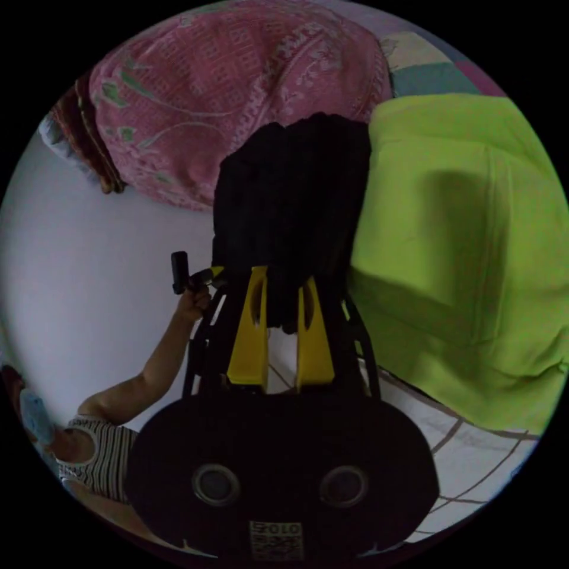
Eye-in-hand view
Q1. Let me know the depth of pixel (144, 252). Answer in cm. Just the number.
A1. 69

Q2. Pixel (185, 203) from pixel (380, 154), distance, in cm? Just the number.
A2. 87

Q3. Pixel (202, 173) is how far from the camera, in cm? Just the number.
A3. 43

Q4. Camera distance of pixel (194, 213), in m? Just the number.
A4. 0.80

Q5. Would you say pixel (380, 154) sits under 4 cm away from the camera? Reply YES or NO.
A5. NO.

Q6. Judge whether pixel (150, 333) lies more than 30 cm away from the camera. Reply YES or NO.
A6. YES.

